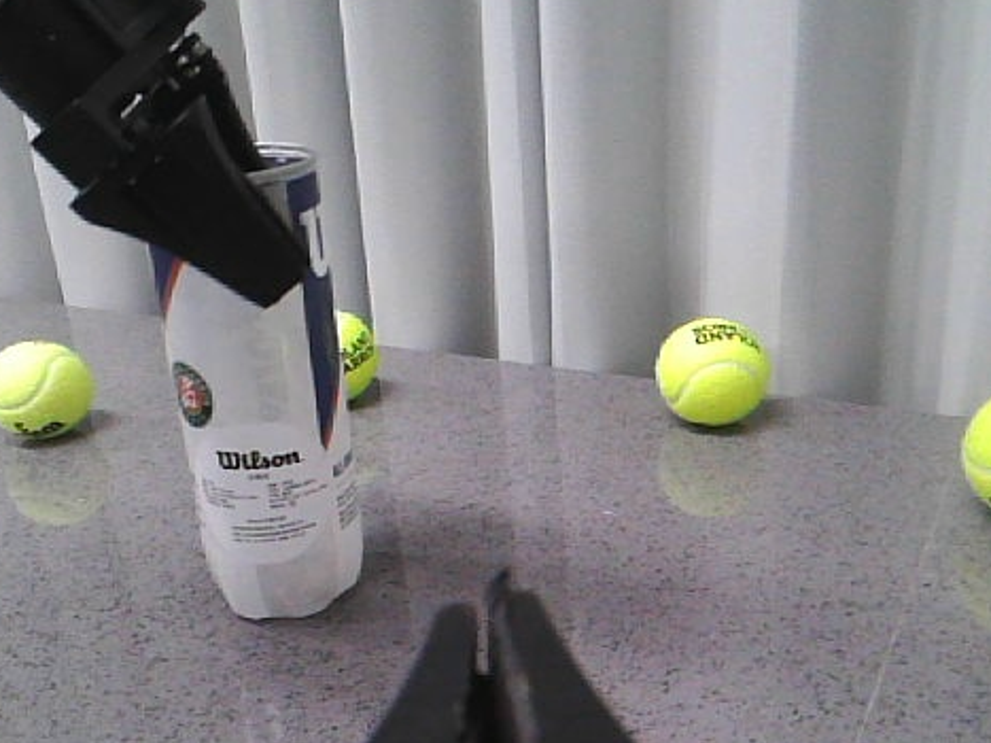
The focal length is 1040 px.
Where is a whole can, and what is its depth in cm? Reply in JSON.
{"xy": [253, 370], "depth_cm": 43.3}
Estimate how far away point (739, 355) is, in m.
0.636
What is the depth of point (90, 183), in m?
0.344
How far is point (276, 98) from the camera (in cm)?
81.1
